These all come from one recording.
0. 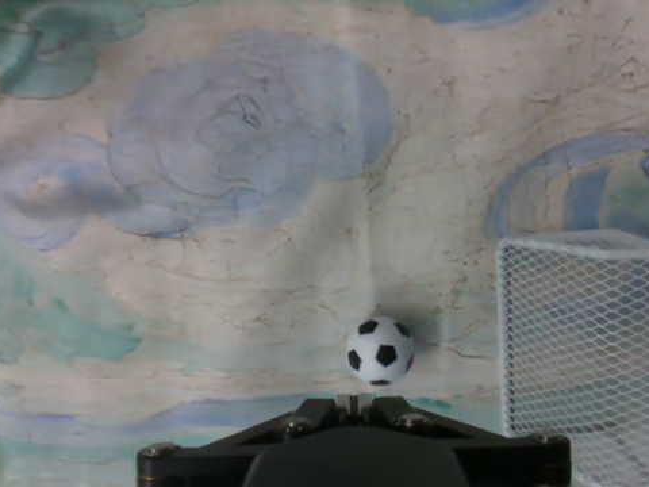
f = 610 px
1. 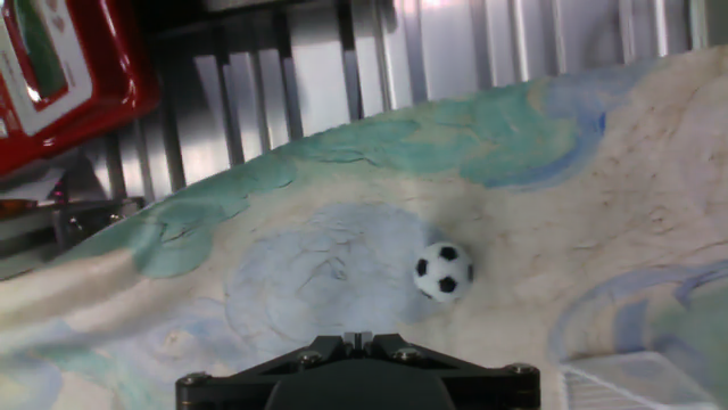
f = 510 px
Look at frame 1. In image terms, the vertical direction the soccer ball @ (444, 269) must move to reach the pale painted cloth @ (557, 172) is up.
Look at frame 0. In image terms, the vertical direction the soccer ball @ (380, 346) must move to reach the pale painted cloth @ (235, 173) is up.
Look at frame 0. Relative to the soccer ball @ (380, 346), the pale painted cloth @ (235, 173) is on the left in the image.
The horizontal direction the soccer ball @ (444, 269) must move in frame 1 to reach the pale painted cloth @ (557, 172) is right.
